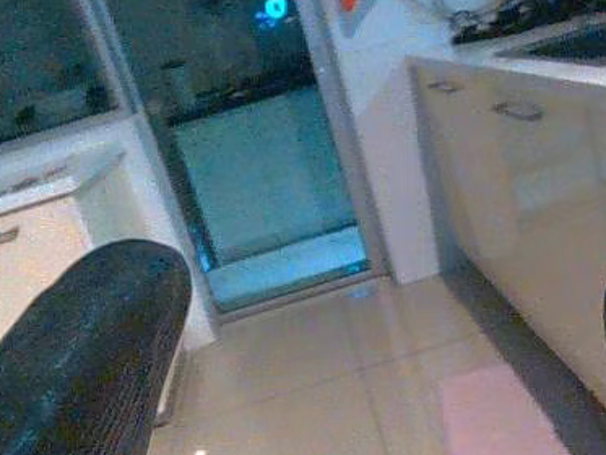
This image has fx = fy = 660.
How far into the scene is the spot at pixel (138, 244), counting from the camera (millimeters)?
Around 97mm.
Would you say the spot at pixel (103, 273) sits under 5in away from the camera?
Yes.
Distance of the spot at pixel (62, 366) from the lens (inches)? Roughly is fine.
Around 3in.
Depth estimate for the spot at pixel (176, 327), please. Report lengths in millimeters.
Around 99mm.
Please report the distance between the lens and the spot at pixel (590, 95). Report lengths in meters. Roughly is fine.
Around 0.91m.
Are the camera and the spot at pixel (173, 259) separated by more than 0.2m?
No.
